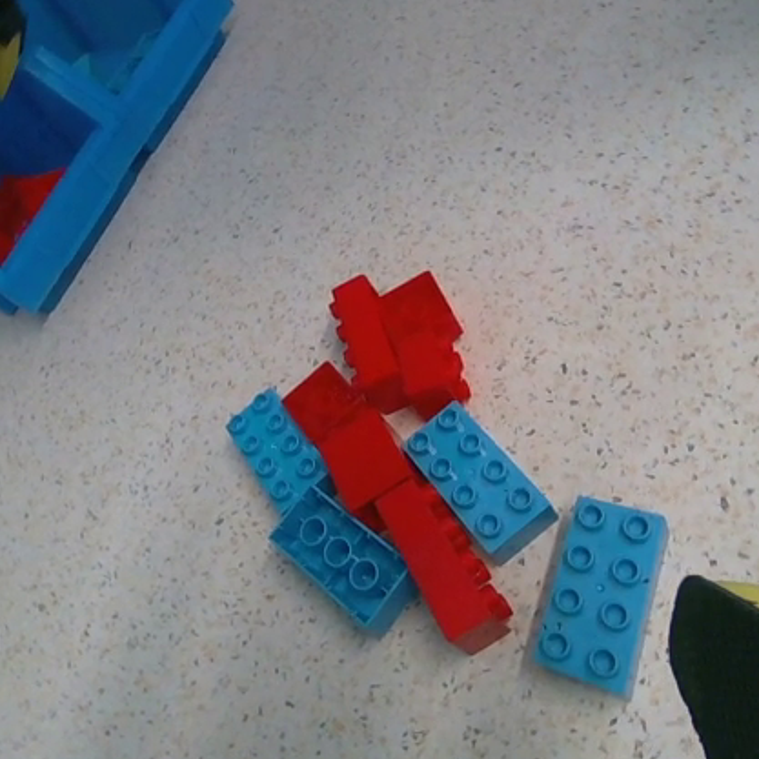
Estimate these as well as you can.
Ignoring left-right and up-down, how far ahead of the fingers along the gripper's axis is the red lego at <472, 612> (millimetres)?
119 millimetres
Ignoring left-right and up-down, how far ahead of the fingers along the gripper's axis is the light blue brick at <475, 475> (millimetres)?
171 millimetres
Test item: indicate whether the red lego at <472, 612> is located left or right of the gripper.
right
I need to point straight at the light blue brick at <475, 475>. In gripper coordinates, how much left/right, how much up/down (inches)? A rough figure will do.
right: 2 inches; down: 4 inches
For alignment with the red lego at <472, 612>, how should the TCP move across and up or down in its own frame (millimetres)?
right: 52 millimetres; down: 126 millimetres
